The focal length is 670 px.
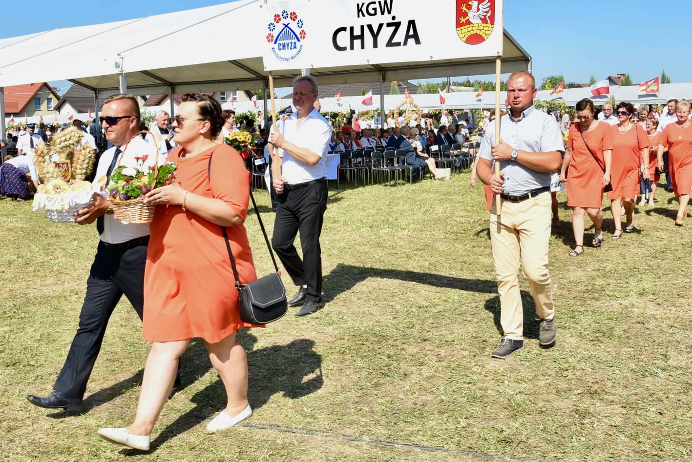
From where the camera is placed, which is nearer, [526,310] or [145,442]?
[145,442]

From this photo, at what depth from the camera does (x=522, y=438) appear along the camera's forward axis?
3.65 m

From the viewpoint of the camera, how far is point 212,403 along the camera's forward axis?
420 centimetres

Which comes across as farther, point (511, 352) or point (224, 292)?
point (511, 352)

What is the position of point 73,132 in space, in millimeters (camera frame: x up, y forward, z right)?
(529, 3625, -1459)

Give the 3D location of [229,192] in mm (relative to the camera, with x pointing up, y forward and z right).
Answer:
(189, 3284, -566)

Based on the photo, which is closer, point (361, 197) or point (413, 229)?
point (413, 229)

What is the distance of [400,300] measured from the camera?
20.7 ft

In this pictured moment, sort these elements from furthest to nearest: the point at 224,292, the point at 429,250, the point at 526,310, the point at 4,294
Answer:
the point at 429,250, the point at 4,294, the point at 526,310, the point at 224,292

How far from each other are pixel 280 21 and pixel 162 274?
5.18 metres

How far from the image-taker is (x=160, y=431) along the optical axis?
3830 millimetres

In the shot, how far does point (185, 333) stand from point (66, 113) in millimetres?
66619

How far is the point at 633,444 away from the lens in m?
3.54

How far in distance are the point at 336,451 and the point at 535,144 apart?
248 cm

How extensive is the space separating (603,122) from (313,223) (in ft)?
13.9

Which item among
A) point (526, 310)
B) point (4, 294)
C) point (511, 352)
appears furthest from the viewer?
point (4, 294)

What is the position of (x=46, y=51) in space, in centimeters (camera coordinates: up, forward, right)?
(487, 1826, -814)

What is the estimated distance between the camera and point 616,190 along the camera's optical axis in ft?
28.9

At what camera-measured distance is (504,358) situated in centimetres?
478

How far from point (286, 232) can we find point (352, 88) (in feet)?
186

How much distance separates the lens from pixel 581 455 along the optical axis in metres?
3.44

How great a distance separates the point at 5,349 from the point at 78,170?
7.76 feet

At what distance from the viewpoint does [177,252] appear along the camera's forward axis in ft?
11.0
